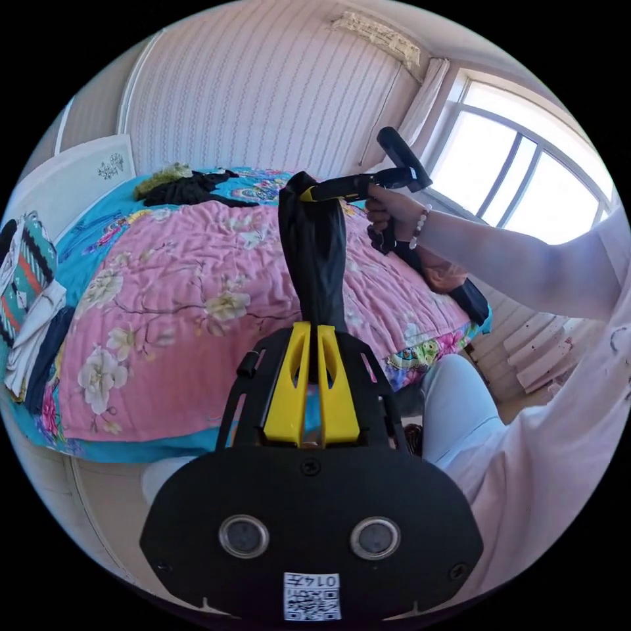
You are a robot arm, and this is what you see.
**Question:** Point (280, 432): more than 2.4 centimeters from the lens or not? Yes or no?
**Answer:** yes

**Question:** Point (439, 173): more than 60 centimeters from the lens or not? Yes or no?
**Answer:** yes

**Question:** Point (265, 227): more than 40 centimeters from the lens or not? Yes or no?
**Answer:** yes

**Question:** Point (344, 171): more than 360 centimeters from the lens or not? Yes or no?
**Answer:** no

